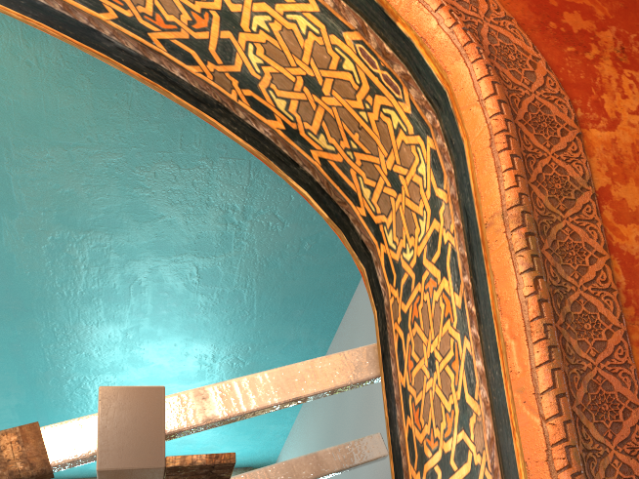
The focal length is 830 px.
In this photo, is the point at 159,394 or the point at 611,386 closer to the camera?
the point at 611,386

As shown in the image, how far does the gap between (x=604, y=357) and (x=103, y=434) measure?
1.46 m

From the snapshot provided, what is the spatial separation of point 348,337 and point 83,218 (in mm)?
2001

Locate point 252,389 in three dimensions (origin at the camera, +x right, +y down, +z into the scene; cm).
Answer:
(-23, 55, 318)

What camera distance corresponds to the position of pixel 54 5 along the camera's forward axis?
3.59 m

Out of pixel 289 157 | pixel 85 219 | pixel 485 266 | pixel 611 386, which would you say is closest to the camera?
pixel 611 386

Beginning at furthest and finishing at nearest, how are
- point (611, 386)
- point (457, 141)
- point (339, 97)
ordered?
point (339, 97)
point (457, 141)
point (611, 386)

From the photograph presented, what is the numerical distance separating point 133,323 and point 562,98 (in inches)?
178

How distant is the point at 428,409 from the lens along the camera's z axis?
2.62m

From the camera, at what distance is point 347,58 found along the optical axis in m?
2.90

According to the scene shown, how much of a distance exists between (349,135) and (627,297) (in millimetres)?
1274

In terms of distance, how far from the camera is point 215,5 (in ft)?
10.4

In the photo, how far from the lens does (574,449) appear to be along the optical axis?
1818 millimetres

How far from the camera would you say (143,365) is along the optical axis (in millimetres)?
7058

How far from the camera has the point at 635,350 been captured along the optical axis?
2.09 meters

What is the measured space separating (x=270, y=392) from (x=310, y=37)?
4.08 ft

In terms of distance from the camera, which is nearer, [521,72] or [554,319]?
[554,319]

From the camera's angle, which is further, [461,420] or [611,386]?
[461,420]

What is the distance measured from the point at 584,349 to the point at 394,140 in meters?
1.11

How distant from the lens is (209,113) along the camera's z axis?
11.9 ft

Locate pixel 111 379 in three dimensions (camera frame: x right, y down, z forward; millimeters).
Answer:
(-1563, 1121, 7233)

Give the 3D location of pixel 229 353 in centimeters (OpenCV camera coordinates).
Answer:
(-68, 91, 699)

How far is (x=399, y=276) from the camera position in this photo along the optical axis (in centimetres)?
301
